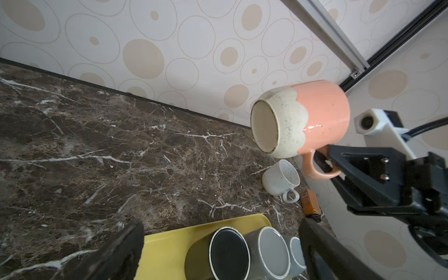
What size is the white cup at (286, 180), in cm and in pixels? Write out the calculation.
Real span ≈ 11.7 cm
Edge pixels: (272, 195), (296, 170)
Apparent span = √((296 - 272)² + (195 - 170)²) = 35 px
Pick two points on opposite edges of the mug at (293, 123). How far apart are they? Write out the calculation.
Real span ≈ 11.6 cm
Edge pixels: (250, 116), (345, 133)
Apparent span = √((345 - 250)² + (133 - 116)²) = 97 px
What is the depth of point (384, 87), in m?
0.60
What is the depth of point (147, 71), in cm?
46.7
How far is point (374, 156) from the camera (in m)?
0.20
